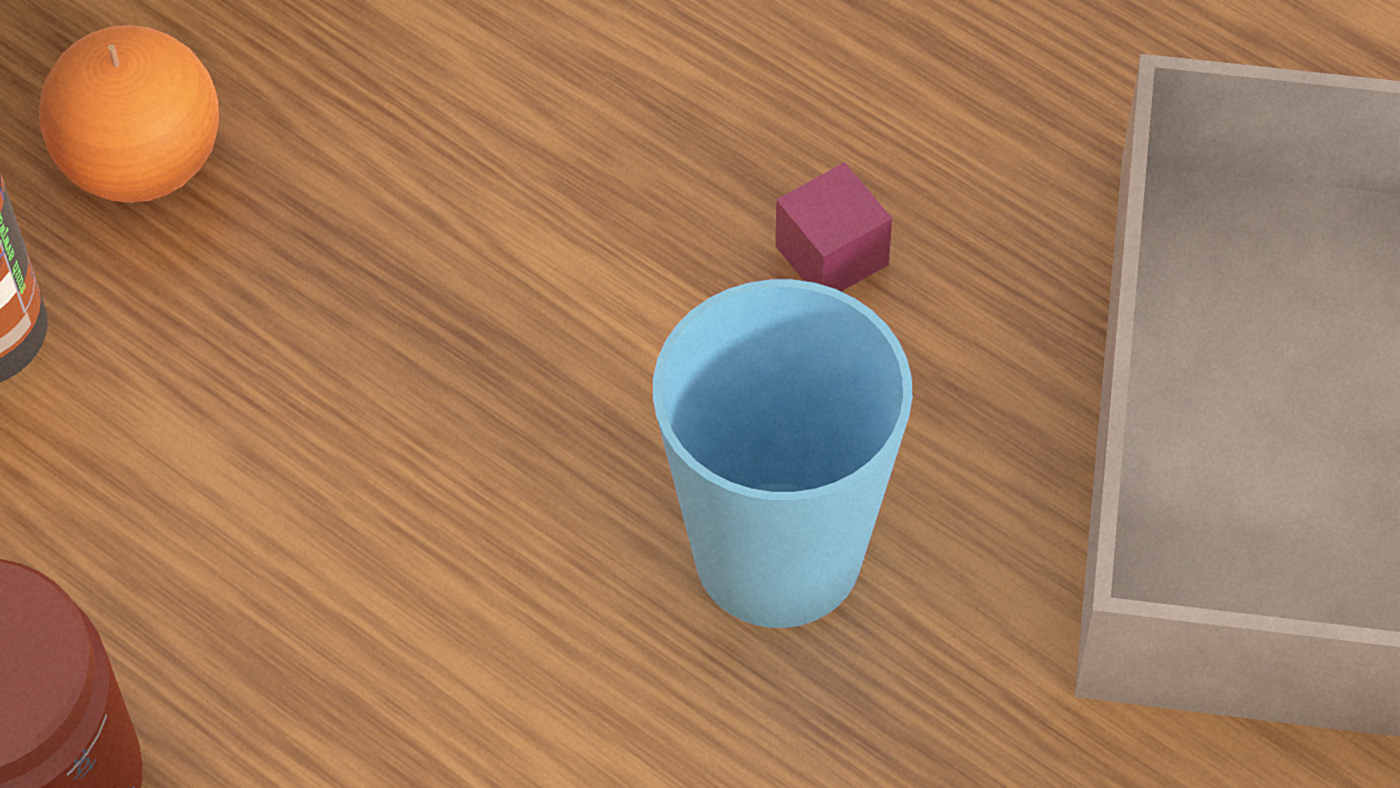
Going straight from point [1332, 370] to the cup at [781, 427] covers 21.0 centimetres.
The z-distance from the camera to the cup at [781, 427] is 112.1 centimetres.
The cube at [833, 230] is at a depth of 117.1 centimetres.
The distance from the camera to point [500, 653] is 111.6 centimetres.
As the crow flies, the cube at [833, 230] to point [500, 653] is 19.9 centimetres.
Point [1369, 137] has a depth from the camera of 118.4 centimetres.
Judging by eye, point [802, 155] is 122.7 centimetres from the camera.
